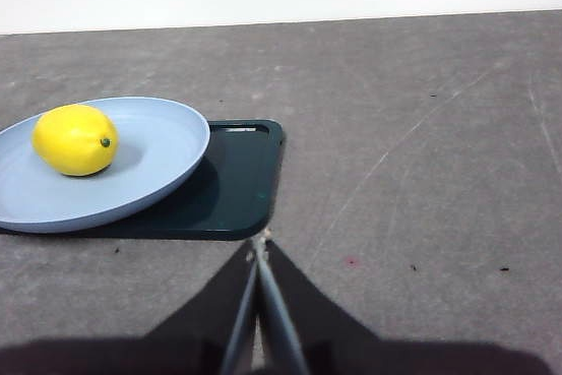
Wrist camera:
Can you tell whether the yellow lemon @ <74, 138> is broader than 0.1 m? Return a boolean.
false
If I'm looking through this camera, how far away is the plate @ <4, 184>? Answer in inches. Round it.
about 15 in
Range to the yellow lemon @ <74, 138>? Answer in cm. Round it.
about 35 cm
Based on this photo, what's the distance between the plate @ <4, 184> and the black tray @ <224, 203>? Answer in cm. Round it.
about 18 cm
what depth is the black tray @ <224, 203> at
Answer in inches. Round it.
about 13 in
